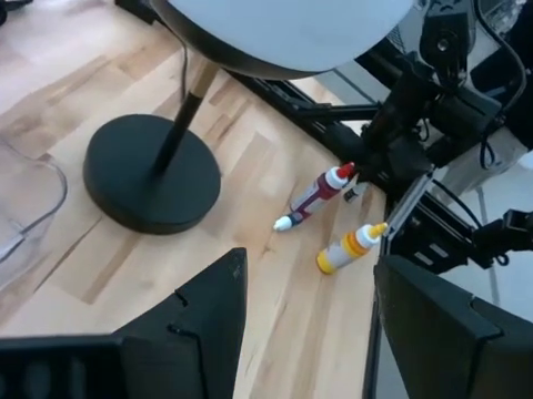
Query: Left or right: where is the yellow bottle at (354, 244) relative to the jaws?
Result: right
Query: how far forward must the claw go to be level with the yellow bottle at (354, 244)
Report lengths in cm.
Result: 31.3cm
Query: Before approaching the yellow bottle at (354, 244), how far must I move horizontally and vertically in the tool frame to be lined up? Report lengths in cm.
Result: right 7.9cm / down 14.9cm
